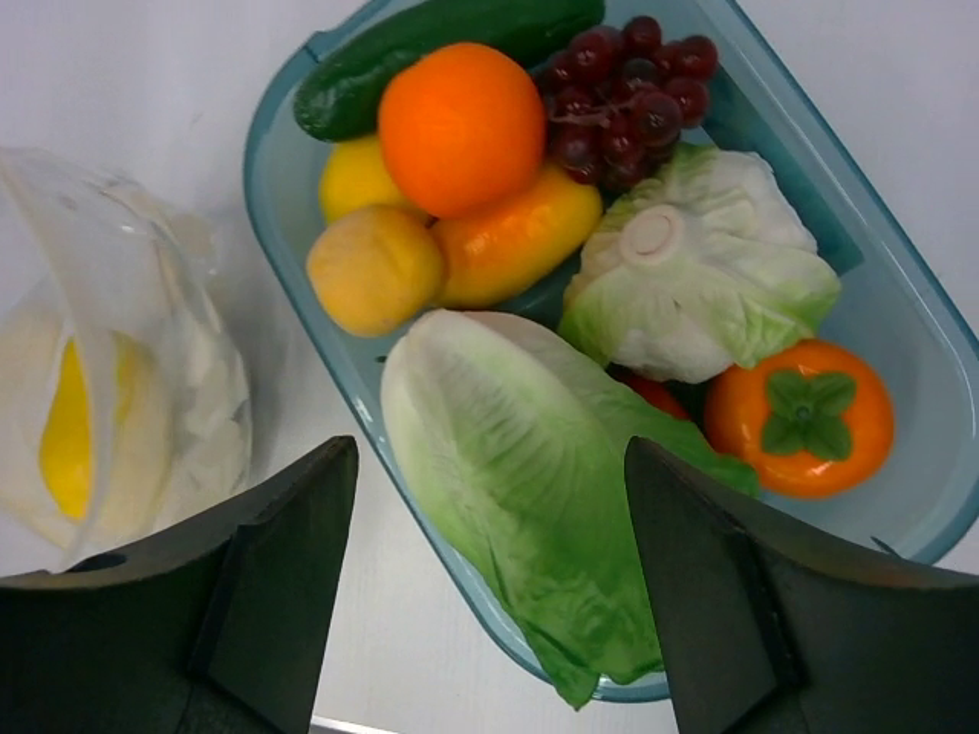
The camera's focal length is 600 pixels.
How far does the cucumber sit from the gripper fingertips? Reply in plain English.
8.6 inches, roughly.
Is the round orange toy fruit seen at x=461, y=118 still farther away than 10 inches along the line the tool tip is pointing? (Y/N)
N.
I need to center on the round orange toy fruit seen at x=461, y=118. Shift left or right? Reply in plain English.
Left, as far as I can tell.
